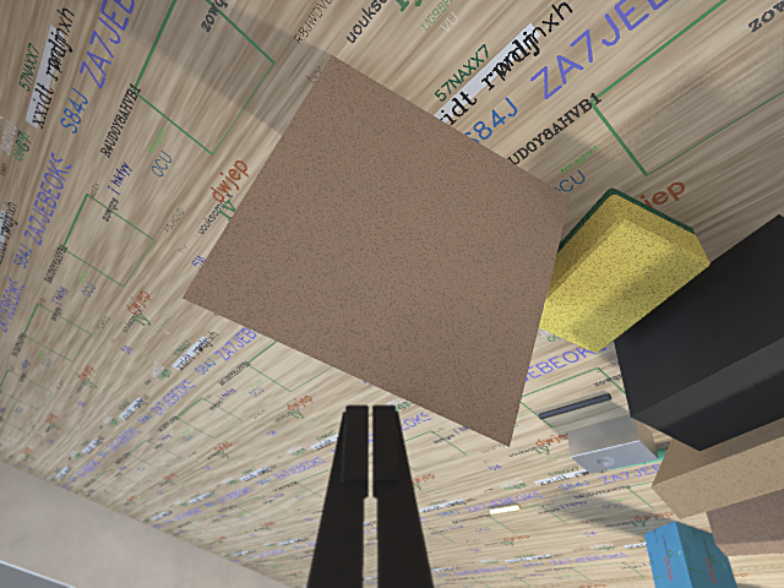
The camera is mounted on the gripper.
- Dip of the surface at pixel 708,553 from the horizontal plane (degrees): 90
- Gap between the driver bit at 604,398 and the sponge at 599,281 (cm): 8.8
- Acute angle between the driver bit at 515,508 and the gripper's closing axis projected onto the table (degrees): 45
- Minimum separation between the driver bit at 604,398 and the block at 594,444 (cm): 3.0
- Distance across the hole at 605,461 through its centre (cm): 1.5
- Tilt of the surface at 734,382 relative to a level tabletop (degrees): 0
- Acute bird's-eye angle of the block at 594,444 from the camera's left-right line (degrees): 45
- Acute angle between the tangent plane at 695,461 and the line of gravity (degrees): 35
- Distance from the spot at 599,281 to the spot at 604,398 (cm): 15.6
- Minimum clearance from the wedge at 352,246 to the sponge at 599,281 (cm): 1.4
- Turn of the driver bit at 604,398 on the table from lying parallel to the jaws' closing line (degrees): 46
